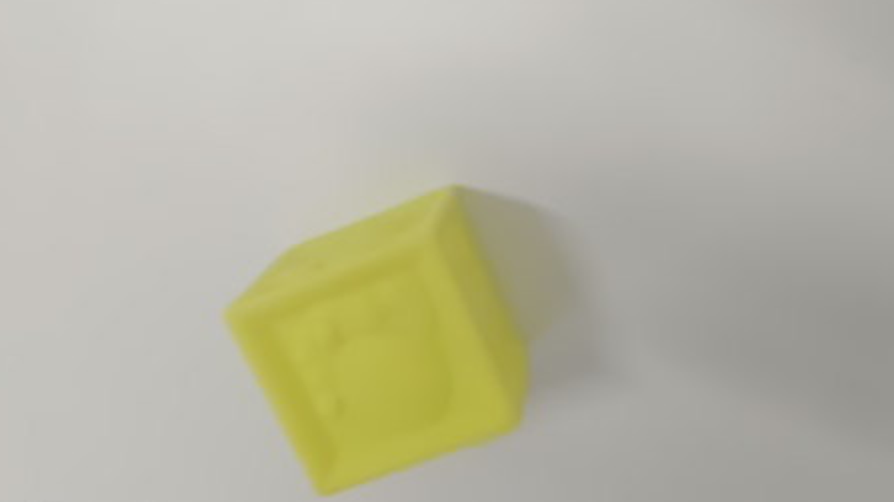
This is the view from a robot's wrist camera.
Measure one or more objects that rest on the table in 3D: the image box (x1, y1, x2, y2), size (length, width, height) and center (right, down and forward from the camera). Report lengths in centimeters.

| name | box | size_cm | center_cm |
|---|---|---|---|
| yellow cube | [226, 188, 526, 494] | [5.6, 5.5, 5.0] | [-1.3, 2.0, 26.6] |

